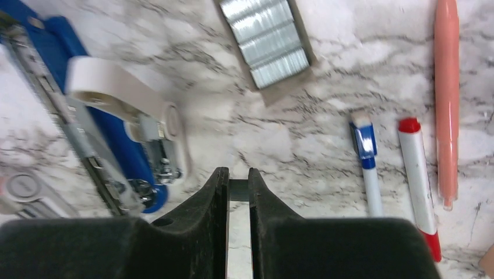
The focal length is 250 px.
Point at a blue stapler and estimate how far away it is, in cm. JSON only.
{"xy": [136, 162], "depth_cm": 18.8}
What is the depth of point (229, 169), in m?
0.194
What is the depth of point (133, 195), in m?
0.182
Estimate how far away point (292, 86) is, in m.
0.166
